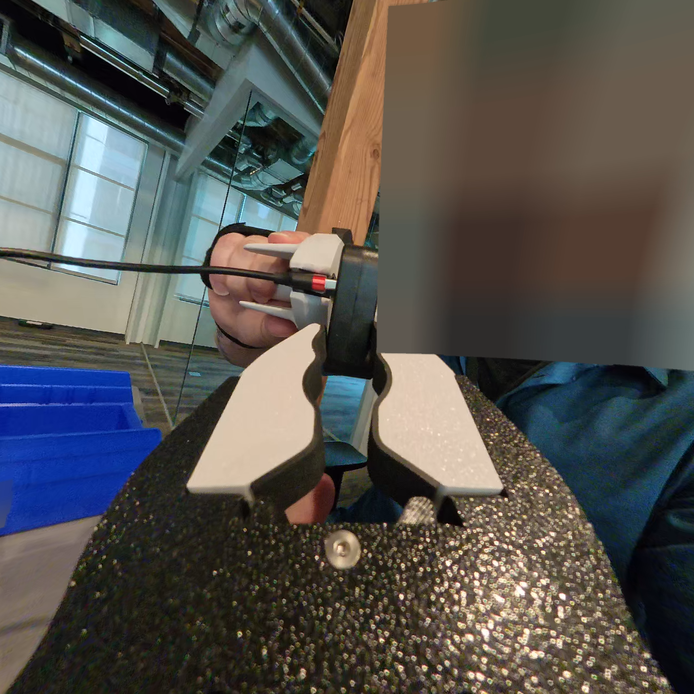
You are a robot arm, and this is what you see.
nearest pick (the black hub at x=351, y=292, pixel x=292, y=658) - Pixel x=292, y=658.
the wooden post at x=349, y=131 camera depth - 847 millimetres.
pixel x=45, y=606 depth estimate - 223 millimetres.
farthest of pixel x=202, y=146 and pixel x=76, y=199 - Pixel x=76, y=199.
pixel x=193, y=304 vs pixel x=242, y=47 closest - Pixel x=242, y=47.
